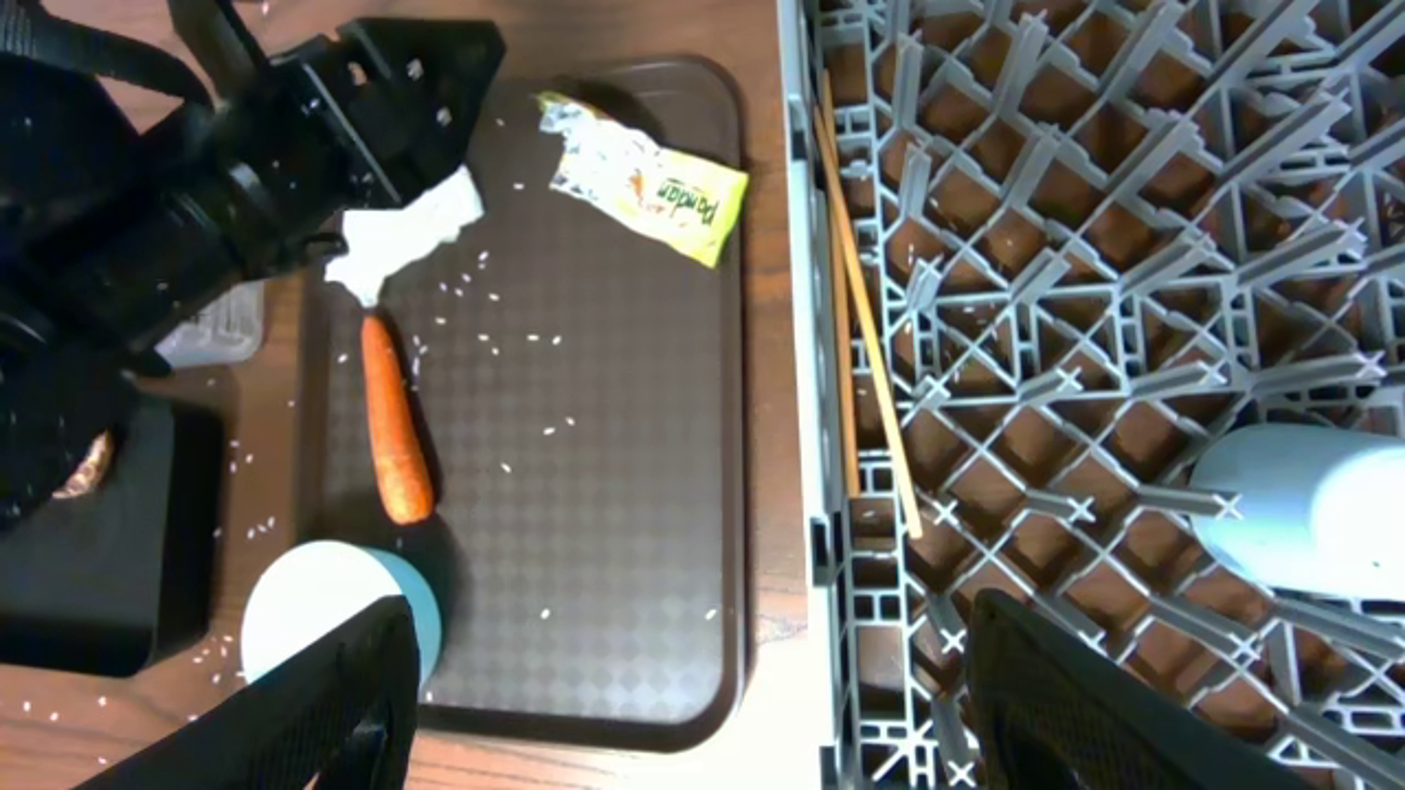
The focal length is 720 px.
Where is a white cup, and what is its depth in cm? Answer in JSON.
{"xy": [1307, 505], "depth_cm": 25.9}
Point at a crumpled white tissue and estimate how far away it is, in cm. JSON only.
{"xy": [411, 229], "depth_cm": 46.4}
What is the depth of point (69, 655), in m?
0.503
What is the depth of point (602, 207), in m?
0.445
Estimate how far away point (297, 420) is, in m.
0.484
